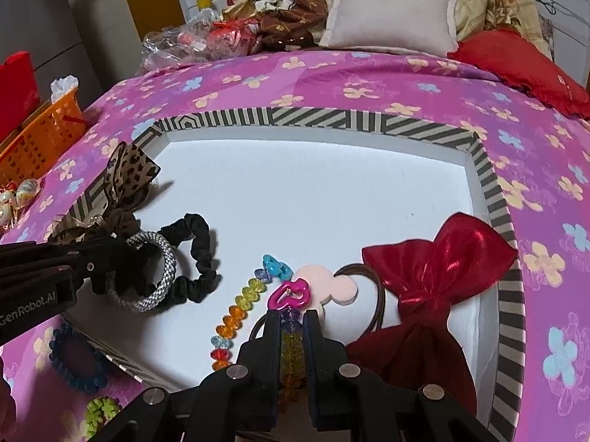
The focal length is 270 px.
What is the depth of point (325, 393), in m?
0.068
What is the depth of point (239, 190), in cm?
21.1
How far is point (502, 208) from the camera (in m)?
0.119
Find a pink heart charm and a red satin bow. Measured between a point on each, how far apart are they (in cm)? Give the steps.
Pink heart charm: pixel (290, 295), depth ≈ 14.3 cm
Red satin bow: pixel (437, 264), depth ≈ 12.2 cm
Gap across the image ≈ 7.6 cm
Depth gap = 14.3 − 12.2 = 2.1 cm
Total distance = √(gap across the image² + depth gap²) = √(7.6² + 2.1²) = 7.9 cm
